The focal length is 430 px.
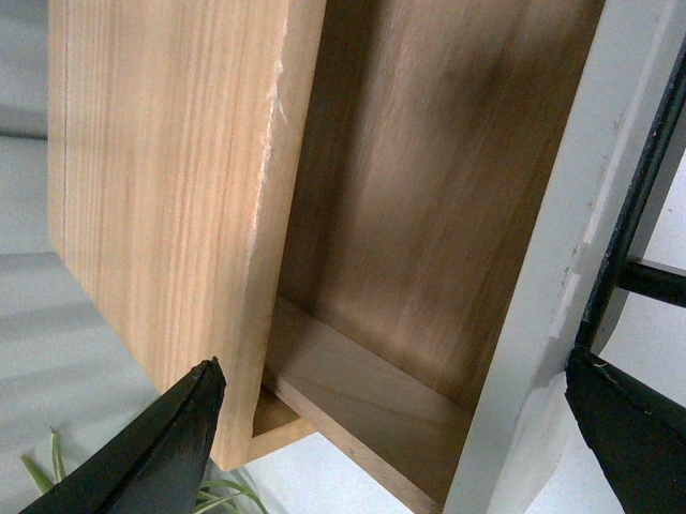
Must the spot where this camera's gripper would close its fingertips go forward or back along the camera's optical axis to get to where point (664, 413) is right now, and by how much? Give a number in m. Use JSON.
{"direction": "back", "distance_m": 0.027}

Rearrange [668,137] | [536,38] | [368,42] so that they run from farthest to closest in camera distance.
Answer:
[368,42], [536,38], [668,137]

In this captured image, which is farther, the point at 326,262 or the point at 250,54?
the point at 326,262

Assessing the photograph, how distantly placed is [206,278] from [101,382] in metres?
0.38

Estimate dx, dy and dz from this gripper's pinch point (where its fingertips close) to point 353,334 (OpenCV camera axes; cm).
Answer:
(-0.4, 1.4, 10.8)

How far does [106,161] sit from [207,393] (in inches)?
6.31

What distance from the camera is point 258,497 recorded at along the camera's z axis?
506 mm

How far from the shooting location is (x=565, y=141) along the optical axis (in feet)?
0.26

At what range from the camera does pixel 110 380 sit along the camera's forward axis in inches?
17.41

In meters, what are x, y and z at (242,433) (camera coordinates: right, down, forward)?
(-0.034, 0.057, 0.143)

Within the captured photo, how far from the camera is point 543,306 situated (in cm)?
8.4

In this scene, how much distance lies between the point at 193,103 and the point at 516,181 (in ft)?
0.37

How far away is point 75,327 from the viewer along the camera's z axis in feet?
1.30

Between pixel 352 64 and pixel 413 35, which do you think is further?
pixel 352 64

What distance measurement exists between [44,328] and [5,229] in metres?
0.10

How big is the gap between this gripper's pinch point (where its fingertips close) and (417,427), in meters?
0.07

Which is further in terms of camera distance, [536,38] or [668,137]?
[536,38]

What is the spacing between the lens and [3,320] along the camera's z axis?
0.35 metres

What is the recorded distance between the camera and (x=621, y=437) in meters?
0.08

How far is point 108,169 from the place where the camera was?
0.20 meters

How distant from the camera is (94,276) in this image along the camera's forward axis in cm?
23.2

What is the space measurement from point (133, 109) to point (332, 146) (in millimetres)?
89

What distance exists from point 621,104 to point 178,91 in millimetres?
131

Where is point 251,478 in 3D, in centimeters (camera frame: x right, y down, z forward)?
(-11.1, 26.0, 51.4)

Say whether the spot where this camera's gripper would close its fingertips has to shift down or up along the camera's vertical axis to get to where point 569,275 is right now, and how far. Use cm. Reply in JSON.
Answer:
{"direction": "up", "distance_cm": 1.9}

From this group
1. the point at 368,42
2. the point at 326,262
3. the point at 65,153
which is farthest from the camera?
the point at 65,153

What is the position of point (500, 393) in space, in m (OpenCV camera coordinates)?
(0.034, 0.028, 0.092)
